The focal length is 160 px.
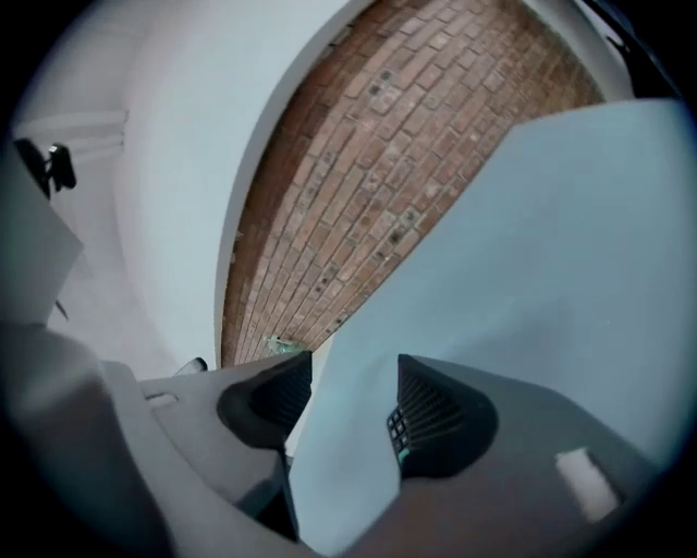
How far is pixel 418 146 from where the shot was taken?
0.432 m

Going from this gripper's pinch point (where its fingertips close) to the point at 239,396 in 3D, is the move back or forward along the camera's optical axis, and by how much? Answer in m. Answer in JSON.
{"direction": "back", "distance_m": 0.065}

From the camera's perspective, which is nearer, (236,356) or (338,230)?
(338,230)

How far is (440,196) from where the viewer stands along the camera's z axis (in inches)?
19.33

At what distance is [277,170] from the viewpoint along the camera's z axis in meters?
0.533

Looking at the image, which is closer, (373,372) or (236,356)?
(373,372)

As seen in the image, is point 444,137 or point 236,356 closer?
point 444,137

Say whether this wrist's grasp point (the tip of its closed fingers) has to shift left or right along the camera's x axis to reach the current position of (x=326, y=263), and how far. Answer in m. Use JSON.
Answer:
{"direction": "left", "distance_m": 0.099}

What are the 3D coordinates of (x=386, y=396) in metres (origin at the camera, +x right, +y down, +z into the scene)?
(0.073, 0.263, 0.304)

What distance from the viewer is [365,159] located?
18.93 inches

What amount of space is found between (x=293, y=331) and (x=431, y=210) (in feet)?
3.085

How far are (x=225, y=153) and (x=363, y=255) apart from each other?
0.615 meters

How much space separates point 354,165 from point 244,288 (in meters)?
0.837

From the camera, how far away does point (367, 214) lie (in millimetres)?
563

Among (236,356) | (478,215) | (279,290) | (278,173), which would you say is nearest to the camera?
(478,215)

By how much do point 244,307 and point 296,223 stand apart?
68.4cm

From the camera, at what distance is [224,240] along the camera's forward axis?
0.583 metres

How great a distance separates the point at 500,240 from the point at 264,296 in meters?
0.988

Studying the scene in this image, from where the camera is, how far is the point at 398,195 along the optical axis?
0.517m

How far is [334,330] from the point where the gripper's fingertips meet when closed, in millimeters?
806

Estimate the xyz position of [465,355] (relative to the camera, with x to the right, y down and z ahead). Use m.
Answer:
(0.182, 0.132, 0.219)

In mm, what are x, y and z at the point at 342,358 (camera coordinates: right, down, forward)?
(-35, 325, 595)

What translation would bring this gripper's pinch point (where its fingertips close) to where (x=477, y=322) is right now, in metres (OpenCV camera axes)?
(0.217, 0.028, 0.126)

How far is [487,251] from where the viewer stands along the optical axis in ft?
0.916

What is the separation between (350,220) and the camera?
0.585m

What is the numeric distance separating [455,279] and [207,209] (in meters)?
0.852

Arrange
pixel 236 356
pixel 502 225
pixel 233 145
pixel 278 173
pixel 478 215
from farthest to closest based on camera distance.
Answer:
pixel 236 356 > pixel 278 173 > pixel 233 145 > pixel 478 215 > pixel 502 225
